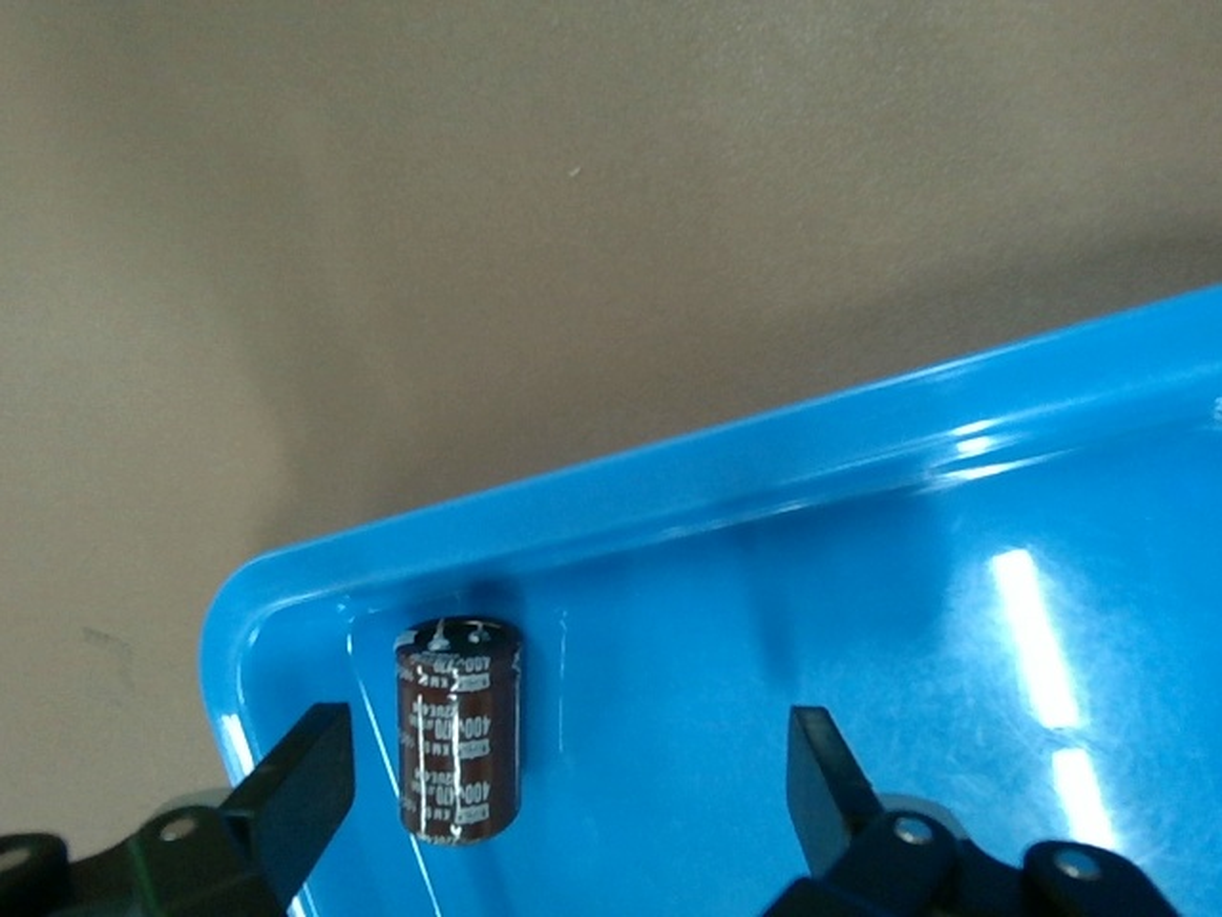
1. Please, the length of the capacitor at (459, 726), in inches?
It's 2.0 in long.
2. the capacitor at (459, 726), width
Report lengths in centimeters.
Close to 2.8 cm.
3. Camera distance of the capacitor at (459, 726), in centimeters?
Close to 16.6 cm.
